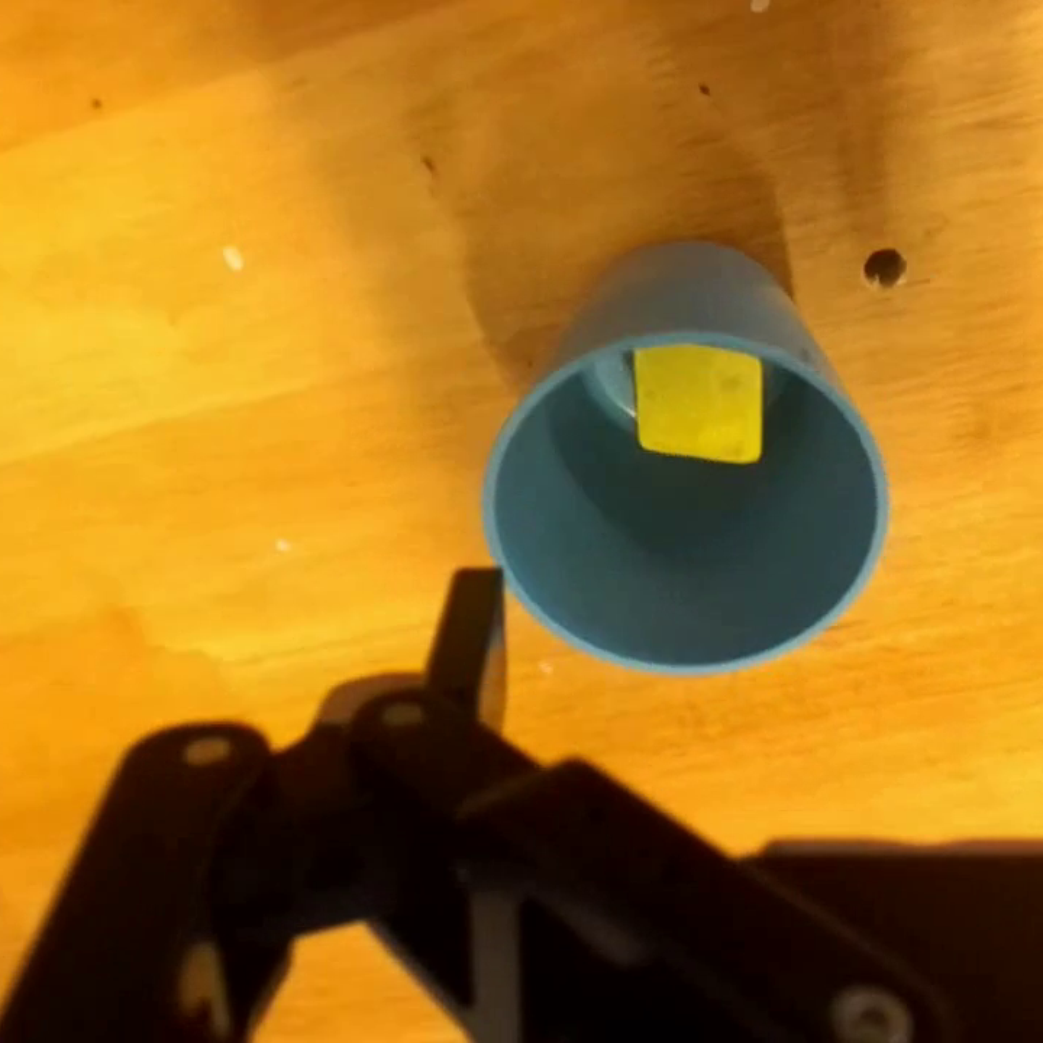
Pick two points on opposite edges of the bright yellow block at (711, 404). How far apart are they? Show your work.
Actual size ≈ 2.9 cm
Edge pixels: (633, 404), (764, 404)
Apparent size = 764 - 633 = 131 px
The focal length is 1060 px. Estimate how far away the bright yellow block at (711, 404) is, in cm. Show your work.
Distance from the camera = focal length × actual size / apparent size = 1060 × 2.9 / 131 = 23.5 cm
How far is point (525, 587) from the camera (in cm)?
20.4
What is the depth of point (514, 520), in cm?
20.6
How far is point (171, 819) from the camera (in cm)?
9.5
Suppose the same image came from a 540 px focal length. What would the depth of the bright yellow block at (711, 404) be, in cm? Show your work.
Distance from the camera = focal length × actual size / apparent size = 540 × 2.9 / 131 = 12.0 cm
